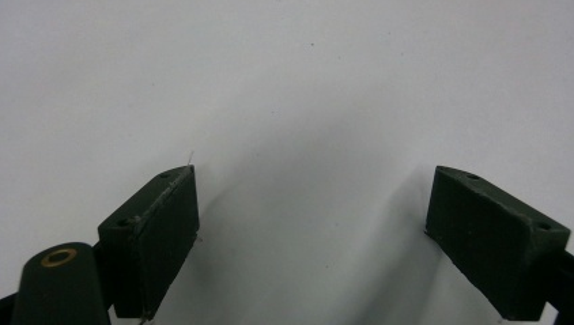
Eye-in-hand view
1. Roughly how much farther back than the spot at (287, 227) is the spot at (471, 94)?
Approximately 2.4 centimeters.
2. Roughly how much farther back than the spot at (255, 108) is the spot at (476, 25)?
Approximately 2.0 centimeters.
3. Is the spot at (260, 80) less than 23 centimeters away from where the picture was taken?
Yes.
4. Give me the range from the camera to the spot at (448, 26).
Approximately 14.8 centimeters.
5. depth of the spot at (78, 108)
Approximately 12.9 centimeters.
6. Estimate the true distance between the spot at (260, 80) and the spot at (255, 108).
Approximately 1.5 centimeters.
